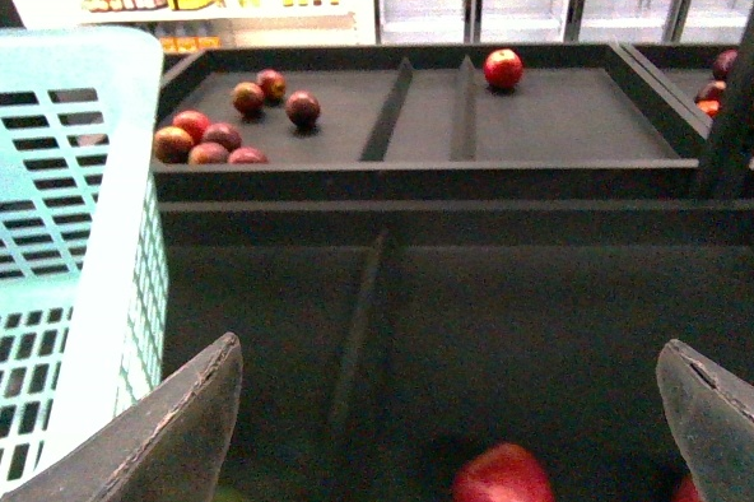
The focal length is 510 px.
The camera sees the basket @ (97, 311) at a depth of 18.7 cm.
The side offset from the fingertips to the basket works out to 12.4 cm left.
